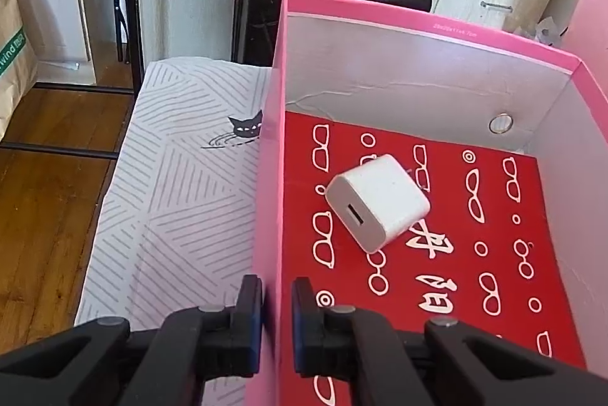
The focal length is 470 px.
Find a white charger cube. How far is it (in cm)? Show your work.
Pixel: (377, 203)
Endpoints: (354, 167), (401, 234)
Size in pixels = sqrt((401 - 354)^2 + (234 - 167)^2) = 82 px
Actual size: about 4.2 cm
Distance from the camera = focal length * actual size / size in pixels = 470 * 4.2 / 82 = 24.1 cm
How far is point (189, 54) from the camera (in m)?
1.087
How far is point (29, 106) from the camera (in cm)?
118.5
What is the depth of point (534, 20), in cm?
109.7
